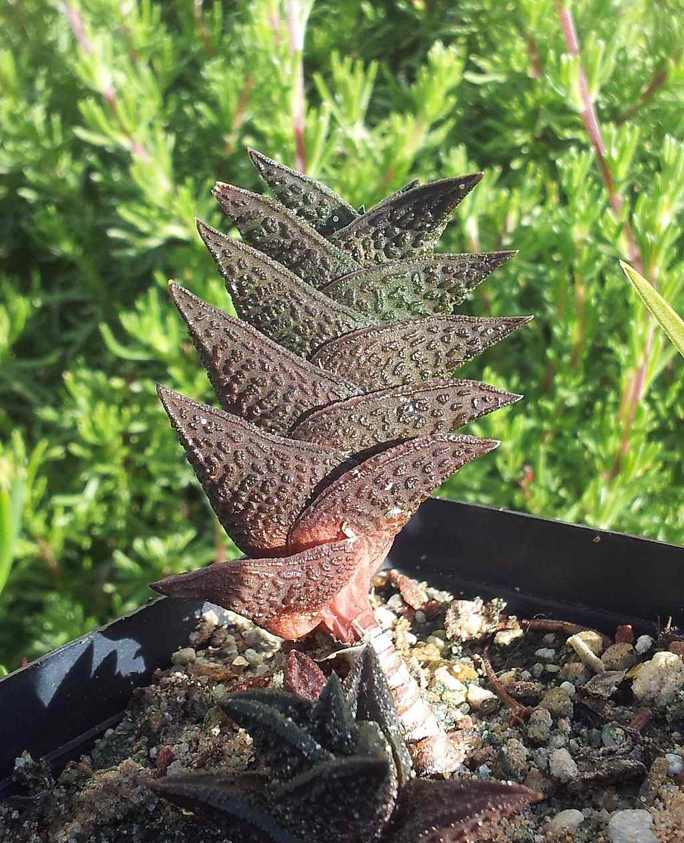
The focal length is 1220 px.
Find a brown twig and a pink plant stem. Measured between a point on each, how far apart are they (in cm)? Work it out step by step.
Brown twig: pixel (562, 628), depth ≈ 18.7 cm
Pink plant stem: pixel (413, 710), depth ≈ 15.6 cm
Offset across the image ≈ 2.5 cm
Depth offset = 18.7 - 15.6 = 3.1 cm
Distance = √(offset across the image² + depth offset²) = √(2.5² + 3.1²) = 4.0 cm
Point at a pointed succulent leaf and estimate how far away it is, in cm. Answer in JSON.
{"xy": [401, 414], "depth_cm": 15.3}
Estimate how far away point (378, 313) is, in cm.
16.0
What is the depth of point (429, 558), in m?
0.206
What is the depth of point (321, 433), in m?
0.152
